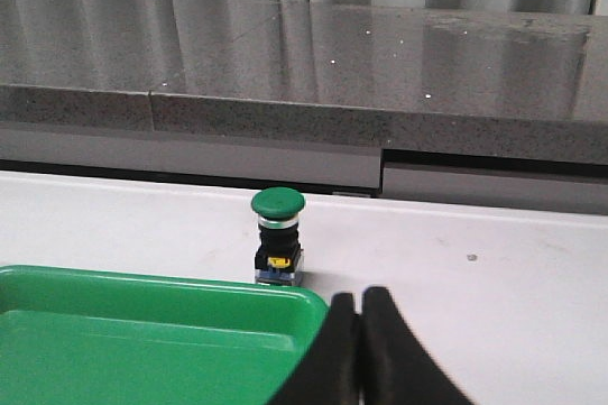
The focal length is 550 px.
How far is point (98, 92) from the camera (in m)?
0.532
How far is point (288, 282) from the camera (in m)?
0.398
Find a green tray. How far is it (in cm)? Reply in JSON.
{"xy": [126, 367], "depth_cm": 34.6}
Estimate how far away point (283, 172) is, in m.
0.568
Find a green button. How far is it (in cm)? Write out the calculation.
Location: (277, 202)
Opposite edges: (251, 203), (304, 203)
Size in the image = 304 - 251 = 53 px
True size: about 3.7 cm
Distance = focal length * true size / size in the image = 550 * 3.7 / 53 = 38.4 cm
